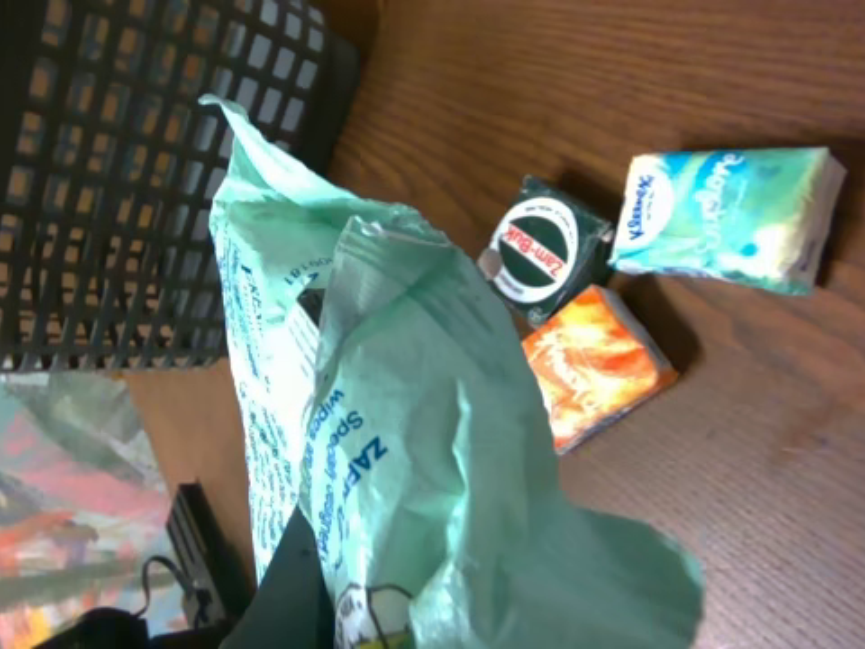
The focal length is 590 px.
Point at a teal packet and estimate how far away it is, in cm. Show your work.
Location: (727, 215)
Endpoints: (719, 277), (736, 150)
Span in the image = √((736 − 719)² + (277 − 150)²) = 128 px
True span ≈ 5.0 cm
Depth = focal length × true span / span in the image = 590 × 5.0 / 128 = 23.0 cm
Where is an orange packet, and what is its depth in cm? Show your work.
Location: (599, 363)
Endpoints: (554, 316), (619, 416)
Span in the image = √((619 − 554)² + (416 − 316)²) = 119 px
True span ≈ 5.3 cm
Depth = focal length × true span / span in the image = 590 × 5.3 / 119 = 26.3 cm
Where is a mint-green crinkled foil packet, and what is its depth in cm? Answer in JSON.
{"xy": [399, 444], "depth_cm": 6.3}
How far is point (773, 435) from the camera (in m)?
0.23
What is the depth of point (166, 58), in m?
0.41
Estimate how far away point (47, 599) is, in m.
1.09
